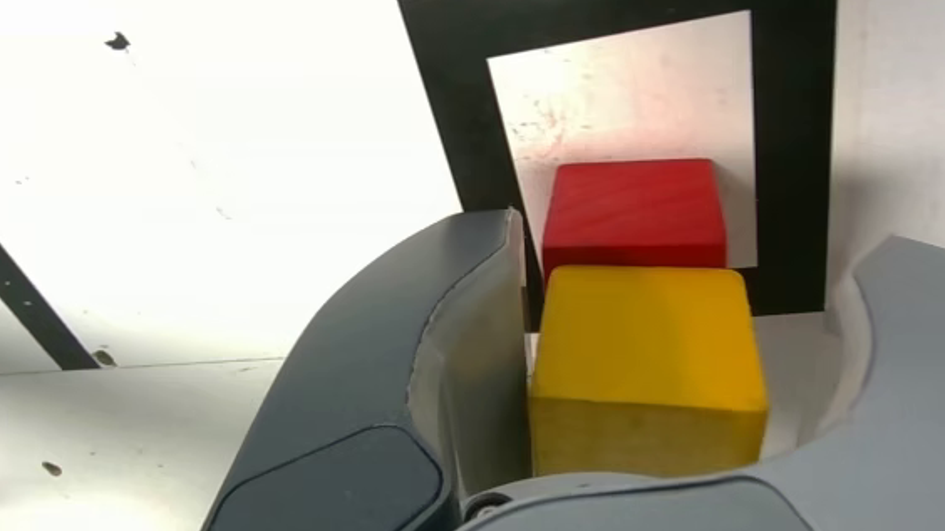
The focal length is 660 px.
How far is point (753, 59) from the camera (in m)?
0.15
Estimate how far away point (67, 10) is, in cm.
17.1
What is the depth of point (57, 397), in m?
0.28
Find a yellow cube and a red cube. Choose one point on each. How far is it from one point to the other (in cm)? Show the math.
Yellow cube: at (645, 377), depth ≈ 11.6 cm
Red cube: at (615, 213), depth ≈ 15.1 cm
Difference in the image plane ≈ 3.2 cm
Depth difference = 15.1 - 11.6 = 3.5 cm
Straight-line distance = √(difference in the image plane² + depth difference²) = √(3.2² + 3.5²) = 4.7 cm
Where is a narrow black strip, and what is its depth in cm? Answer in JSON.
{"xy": [5, 277], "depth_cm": 23.7}
